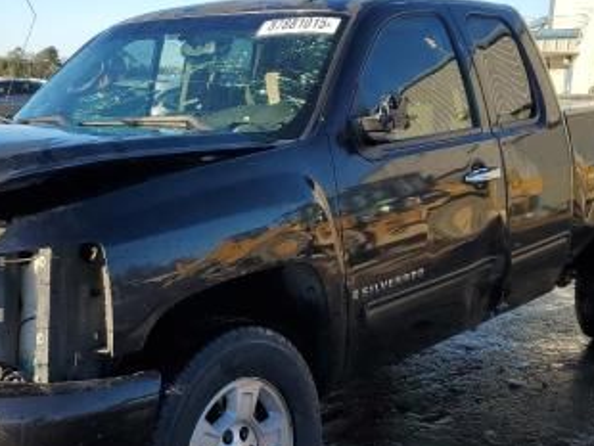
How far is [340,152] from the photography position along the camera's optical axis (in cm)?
340

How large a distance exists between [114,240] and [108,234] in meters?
0.02

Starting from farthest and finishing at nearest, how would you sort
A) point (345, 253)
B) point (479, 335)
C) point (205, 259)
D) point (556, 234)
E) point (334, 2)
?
point (479, 335), point (556, 234), point (334, 2), point (345, 253), point (205, 259)

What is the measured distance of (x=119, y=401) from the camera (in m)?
2.45

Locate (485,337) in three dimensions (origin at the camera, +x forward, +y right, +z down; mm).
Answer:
(6289, 1268, 778)

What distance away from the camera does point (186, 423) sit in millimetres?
2682

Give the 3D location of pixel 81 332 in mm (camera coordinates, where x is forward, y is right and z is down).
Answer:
(2489, -593, 300)

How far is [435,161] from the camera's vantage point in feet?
12.6

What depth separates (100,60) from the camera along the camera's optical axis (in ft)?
14.1

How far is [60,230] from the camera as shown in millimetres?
2454

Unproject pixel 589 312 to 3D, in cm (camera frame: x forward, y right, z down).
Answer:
(588, 182, 57)

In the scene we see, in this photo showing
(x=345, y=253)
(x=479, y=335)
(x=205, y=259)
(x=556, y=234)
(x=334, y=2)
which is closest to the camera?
(x=205, y=259)

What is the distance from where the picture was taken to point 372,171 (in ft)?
11.5

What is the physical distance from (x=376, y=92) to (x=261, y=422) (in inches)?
55.6

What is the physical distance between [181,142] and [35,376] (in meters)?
0.91

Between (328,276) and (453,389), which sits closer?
(328,276)

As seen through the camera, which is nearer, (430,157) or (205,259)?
(205,259)

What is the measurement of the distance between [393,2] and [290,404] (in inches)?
71.7

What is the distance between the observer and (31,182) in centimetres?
254

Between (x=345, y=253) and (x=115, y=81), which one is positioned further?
(x=115, y=81)

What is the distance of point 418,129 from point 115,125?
1.24 metres

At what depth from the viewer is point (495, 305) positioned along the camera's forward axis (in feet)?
14.7

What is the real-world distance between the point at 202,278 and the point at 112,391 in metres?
0.48
